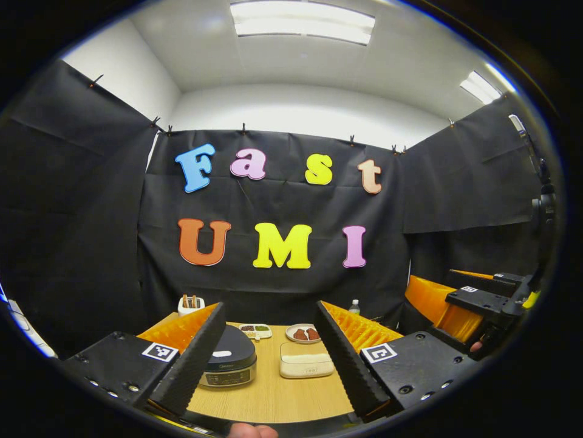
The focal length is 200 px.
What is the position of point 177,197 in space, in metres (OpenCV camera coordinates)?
(-0.677, -0.148, 1.002)

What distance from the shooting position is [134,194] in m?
0.854

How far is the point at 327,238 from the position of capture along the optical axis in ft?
3.680

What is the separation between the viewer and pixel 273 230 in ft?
3.532

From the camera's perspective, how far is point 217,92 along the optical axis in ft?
5.440

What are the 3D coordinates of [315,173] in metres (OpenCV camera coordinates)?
(0.150, -0.315, 1.155)

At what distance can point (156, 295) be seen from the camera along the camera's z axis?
0.877 m

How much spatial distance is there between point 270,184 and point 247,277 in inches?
24.22

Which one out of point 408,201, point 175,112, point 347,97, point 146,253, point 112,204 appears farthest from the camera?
point 347,97

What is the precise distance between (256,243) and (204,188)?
480 millimetres

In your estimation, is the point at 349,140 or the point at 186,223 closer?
the point at 186,223

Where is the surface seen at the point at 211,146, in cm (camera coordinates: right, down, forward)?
(-50.1, -52.9, 108.1)

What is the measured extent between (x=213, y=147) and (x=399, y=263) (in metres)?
1.442

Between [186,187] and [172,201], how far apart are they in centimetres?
12.9

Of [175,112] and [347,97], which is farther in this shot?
[347,97]

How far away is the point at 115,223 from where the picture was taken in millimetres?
715

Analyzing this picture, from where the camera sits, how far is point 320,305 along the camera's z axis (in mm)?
137

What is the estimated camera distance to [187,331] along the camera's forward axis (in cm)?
8.4

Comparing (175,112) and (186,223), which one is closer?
(186,223)

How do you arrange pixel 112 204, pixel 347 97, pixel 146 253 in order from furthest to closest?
pixel 347 97 → pixel 146 253 → pixel 112 204

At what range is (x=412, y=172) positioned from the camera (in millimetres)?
1152

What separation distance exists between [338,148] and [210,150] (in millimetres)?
850

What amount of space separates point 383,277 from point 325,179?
77.6 cm
